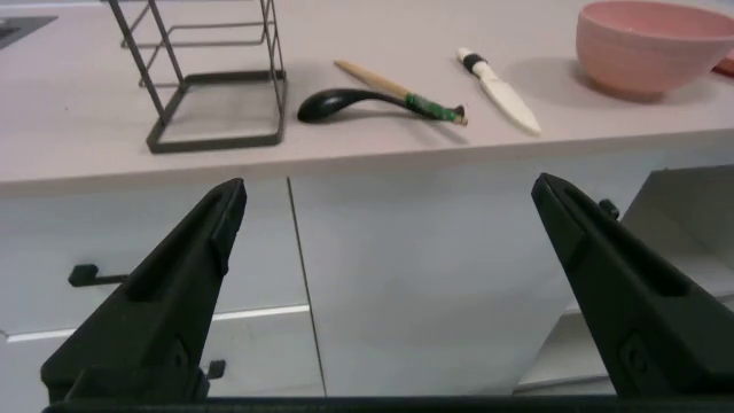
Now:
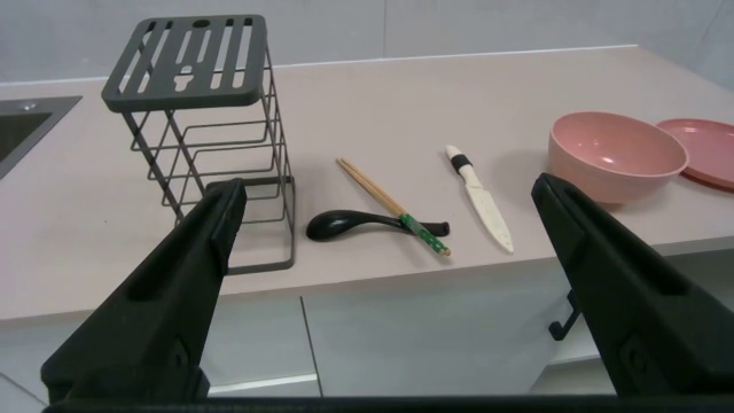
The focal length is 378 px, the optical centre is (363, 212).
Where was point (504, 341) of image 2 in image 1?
[521, 269]
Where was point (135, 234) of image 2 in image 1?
[101, 119]
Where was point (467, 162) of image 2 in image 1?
[481, 59]
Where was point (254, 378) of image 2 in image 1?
[237, 303]
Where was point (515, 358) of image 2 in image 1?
[532, 296]
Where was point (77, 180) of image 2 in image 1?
[42, 78]
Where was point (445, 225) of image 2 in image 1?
[459, 109]
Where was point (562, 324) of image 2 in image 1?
hidden
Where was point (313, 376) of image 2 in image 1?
[305, 306]
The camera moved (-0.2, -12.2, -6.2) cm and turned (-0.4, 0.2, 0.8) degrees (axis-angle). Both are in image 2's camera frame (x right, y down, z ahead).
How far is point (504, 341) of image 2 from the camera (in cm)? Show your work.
In image 1: (521, 269)
Lens distortion: small
Corrected for the turn = (521, 269) rotated by (0.4, -0.2, -0.8) degrees = (520, 264)
Parallax in y = 264 - 341 = -77 px
Pixels from centre = 264 - 212 = 52 px
Depth = (focal length × move down - pixels from centre × move ahead) / parallax = (378 × (-12.2) - 52 × (-6.2)) / (-77) = (-4611.6 - (-322.4)) / (-77) = -4289.2 / (-77) = 55.7 cm
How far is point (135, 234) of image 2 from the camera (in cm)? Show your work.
In image 1: (101, 119)
Lens distortion: small
Corrected for the turn = (101, 119) rotated by (0.4, -0.2, -0.8) degrees = (97, 120)
Parallax in y = 120 - 234 = -114 px
Pixels from centre = 120 - 212 = -92 px
Depth = (focal length × move down - pixels from centre × move ahead) / parallax = (378 × (-12.2) - (-92) × (-6.2)) / (-114) = (-4611.6 - 570.4) / (-114) = -5182 / (-114) = 45.5 cm
